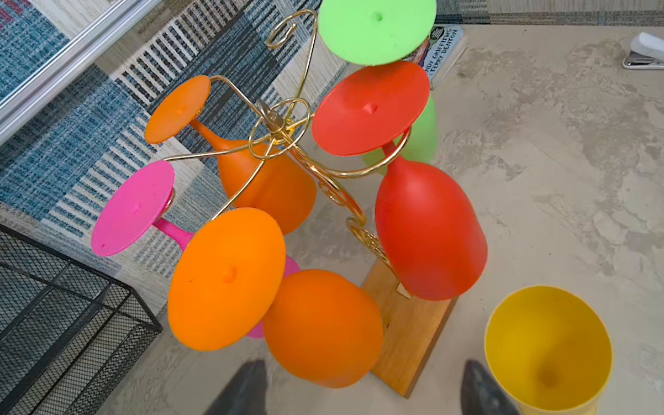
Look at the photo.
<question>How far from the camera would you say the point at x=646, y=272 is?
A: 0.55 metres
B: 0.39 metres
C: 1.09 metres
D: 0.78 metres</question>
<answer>B</answer>
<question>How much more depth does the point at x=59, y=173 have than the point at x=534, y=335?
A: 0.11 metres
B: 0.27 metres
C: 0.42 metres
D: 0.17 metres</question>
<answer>B</answer>
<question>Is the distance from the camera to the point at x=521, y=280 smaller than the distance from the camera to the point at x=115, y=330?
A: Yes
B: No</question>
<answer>A</answer>
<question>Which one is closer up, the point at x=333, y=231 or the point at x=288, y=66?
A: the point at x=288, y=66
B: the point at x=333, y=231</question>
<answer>B</answer>
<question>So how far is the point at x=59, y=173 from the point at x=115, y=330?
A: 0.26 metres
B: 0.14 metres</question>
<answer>A</answer>
